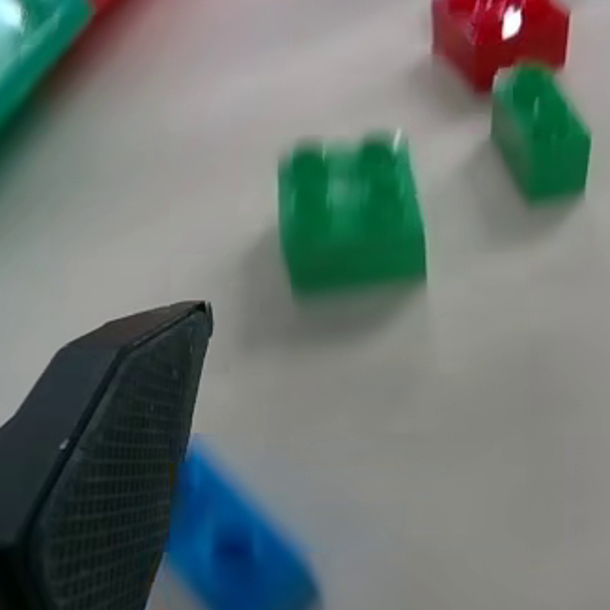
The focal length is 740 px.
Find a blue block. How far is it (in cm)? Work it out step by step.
Location: (237, 553)
Endpoints: (190, 587), (266, 515)
Span in pixels = √((266 - 190)² + (587 - 515)²) = 105 px
Real span ≈ 1.5 cm
Depth = focal length · real span / span in pixels = 740 · 1.5 / 105 = 10.6 cm
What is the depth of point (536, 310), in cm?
16.8
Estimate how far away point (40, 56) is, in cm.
20.7
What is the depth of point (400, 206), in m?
0.167
